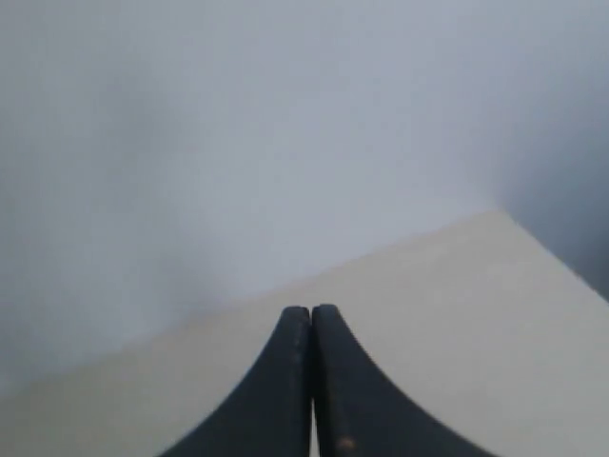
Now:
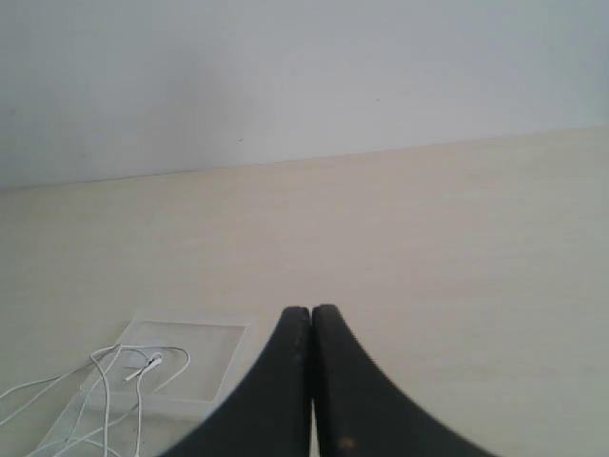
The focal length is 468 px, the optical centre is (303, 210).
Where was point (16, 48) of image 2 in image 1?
[40, 268]
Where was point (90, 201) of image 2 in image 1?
[121, 367]
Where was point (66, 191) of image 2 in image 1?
[98, 361]
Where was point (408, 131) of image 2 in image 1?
[352, 250]
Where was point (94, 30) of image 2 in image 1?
[99, 243]
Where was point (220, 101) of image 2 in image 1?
[205, 265]
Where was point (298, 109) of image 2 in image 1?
[265, 256]
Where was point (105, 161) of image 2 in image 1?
[123, 328]
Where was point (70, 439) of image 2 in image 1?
out of view
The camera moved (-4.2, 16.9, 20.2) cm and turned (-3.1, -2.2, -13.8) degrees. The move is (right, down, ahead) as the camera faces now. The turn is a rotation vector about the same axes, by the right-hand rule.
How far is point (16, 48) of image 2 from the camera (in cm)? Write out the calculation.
Match in image 1: (40, 268)
Lens distortion: small
With the camera's turn undone = (40, 268) rotated by (3.1, 2.2, 13.8) degrees = (60, 181)
Parallax in y = 181 - 48 = 133 px
Pixels from centre = 181 - 210 = -29 px
Depth = (focal length × move down - pixels from centre × move ahead) / parallax = (468 × 16.9 - (-29) × 20.2) / 133 = (7909.2 - (-585.8)) / 133 = 8495 / 133 = 63.9 cm
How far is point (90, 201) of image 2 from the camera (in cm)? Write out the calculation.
Match in image 1: (121, 367)
Lens distortion: small
With the camera's turn undone = (121, 367) rotated by (3.1, 2.2, 13.8) degrees = (115, 293)
Parallax in y = 293 - 201 = 92 px
Pixels from centre = 293 - 210 = 83 px
Depth = (focal length × move down - pixels from centre × move ahead) / parallax = (468 × 16.9 - 83 × 20.2) / 92 = (7909.2 - 1676.6) / 92 = 6232.6 / 92 = 67.7 cm
